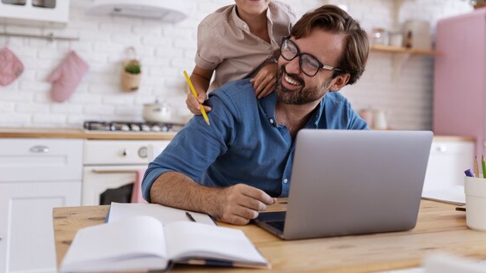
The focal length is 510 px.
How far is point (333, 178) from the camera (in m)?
1.094
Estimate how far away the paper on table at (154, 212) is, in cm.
120.8
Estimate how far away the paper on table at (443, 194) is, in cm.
174.3
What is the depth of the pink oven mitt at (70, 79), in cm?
350.4
